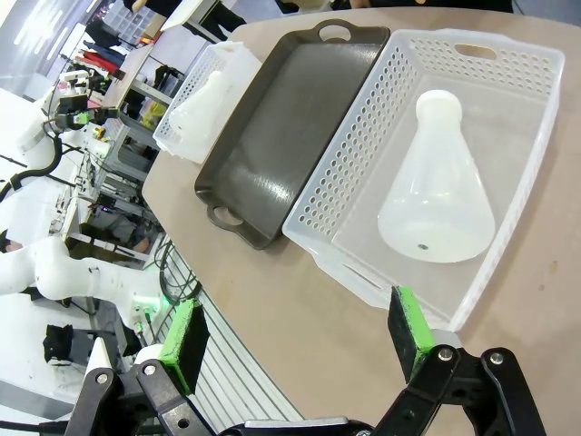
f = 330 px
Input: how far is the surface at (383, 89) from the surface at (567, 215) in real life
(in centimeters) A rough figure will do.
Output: ~25 centimeters.
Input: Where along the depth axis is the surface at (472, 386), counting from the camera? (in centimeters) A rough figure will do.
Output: ~8 centimeters.
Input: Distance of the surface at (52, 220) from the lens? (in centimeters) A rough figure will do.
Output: ~219 centimeters.
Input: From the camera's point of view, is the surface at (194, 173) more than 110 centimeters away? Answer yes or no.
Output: No.
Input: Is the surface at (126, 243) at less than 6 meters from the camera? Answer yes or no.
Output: Yes.
